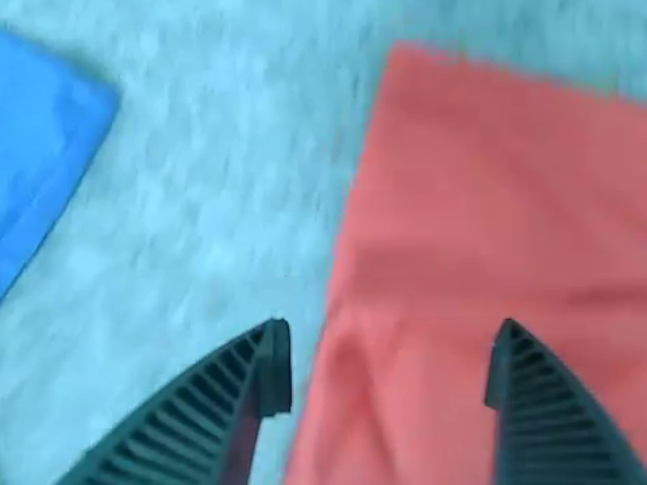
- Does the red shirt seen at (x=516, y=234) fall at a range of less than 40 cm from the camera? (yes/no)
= yes
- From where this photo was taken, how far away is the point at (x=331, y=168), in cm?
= 21.9
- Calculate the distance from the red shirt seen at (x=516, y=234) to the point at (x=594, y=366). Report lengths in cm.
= 5.3
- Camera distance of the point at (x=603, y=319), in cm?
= 21.3
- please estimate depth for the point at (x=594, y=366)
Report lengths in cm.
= 21.2
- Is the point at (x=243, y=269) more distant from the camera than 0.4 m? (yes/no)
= no
